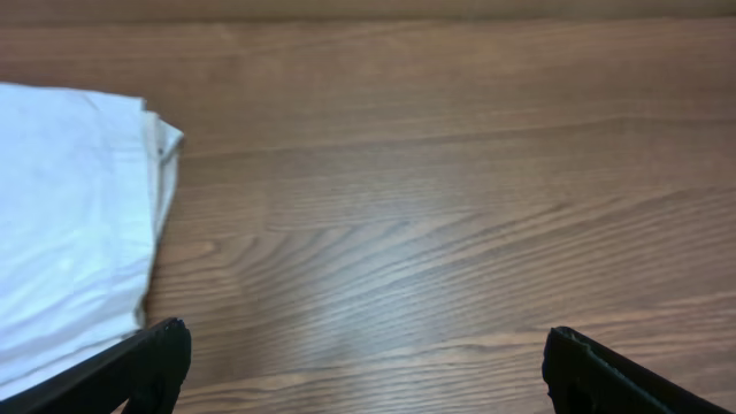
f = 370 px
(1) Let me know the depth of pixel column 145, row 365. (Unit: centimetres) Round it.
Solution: 8
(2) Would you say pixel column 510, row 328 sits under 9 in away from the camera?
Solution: no
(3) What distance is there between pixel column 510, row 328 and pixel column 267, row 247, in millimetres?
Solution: 244
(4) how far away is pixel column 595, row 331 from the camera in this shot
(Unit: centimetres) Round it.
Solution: 37
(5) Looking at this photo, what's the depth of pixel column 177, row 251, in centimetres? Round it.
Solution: 34
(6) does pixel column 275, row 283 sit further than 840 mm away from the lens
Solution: no
